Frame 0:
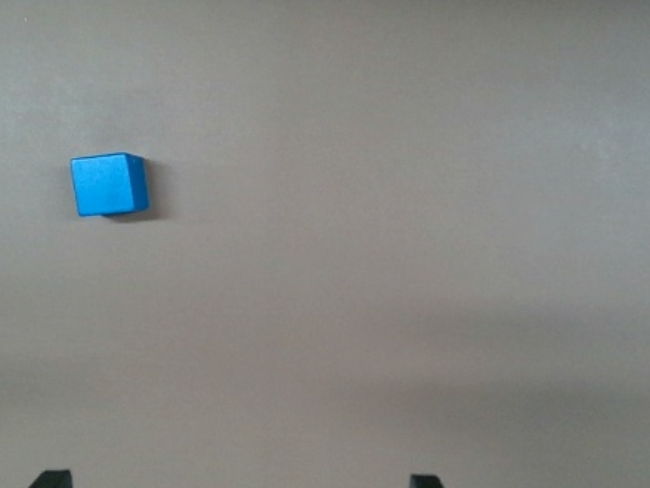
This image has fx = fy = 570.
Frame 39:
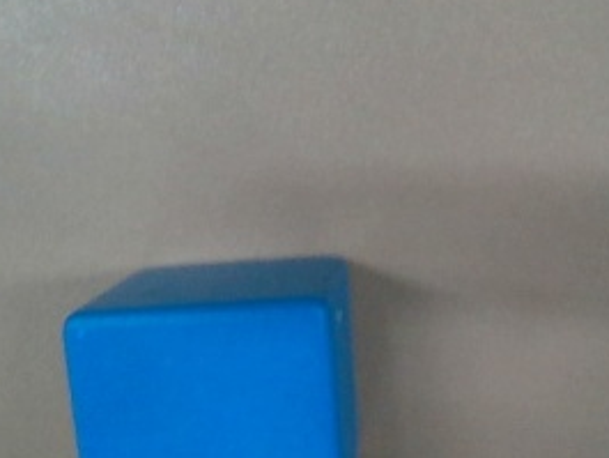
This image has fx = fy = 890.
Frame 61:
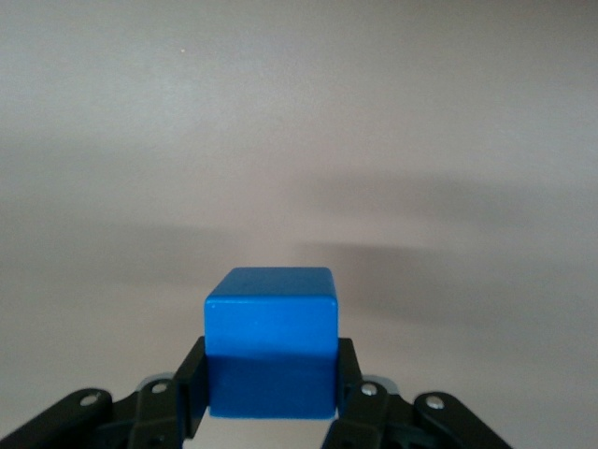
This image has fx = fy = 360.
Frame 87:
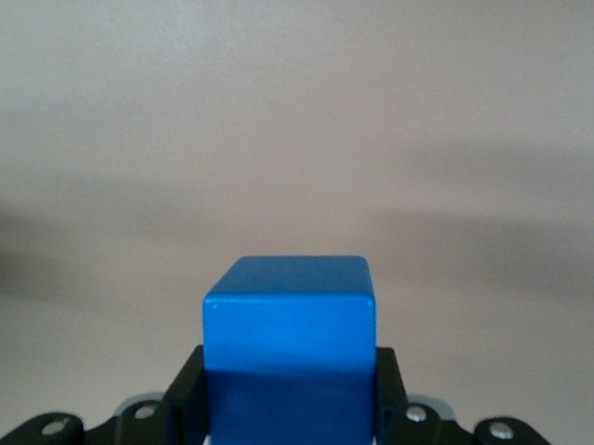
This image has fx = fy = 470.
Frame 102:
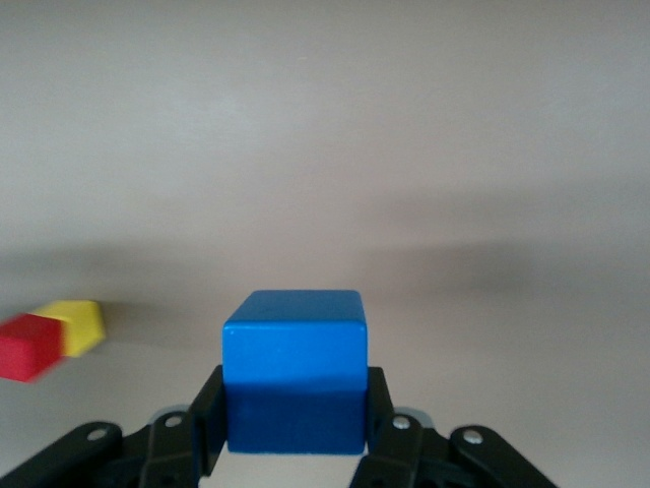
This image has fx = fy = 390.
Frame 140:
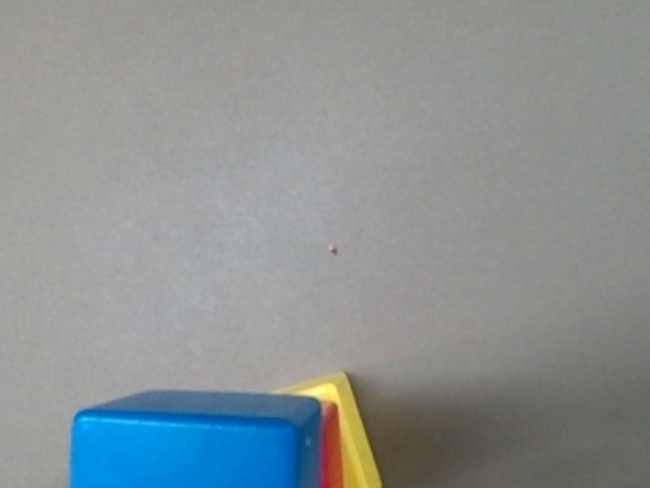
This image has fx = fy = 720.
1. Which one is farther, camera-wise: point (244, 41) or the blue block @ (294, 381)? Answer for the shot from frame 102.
Point (244, 41) is the more distant one.
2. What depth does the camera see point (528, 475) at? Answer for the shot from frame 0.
Around 22.3 inches.
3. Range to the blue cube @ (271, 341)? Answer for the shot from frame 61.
5.4 inches from the camera.
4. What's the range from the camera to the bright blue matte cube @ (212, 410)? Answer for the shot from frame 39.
About 6.3 inches from the camera.
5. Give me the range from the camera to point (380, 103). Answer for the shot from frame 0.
Estimated at 20.8 inches.
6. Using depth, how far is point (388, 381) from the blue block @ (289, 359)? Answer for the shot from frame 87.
About 1.2 inches, straight-line.
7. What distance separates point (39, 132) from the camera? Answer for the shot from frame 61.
The camera is 11.6 inches from point (39, 132).
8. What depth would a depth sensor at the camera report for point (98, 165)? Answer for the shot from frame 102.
Around 17.3 inches.
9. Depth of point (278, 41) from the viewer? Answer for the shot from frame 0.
20.5 inches or so.
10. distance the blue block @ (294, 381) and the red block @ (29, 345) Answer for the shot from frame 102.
Roughly 14.5 inches in a straight line.
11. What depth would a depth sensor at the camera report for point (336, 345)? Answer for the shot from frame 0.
21.5 inches from the camera.
